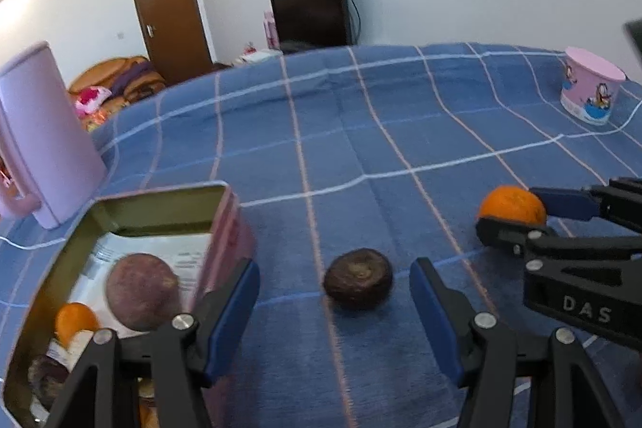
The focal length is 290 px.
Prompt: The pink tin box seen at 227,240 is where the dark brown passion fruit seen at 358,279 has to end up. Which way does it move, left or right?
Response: Left.

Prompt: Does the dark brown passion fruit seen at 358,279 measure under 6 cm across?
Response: Yes.

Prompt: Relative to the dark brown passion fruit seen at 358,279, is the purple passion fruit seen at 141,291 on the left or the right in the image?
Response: Left.

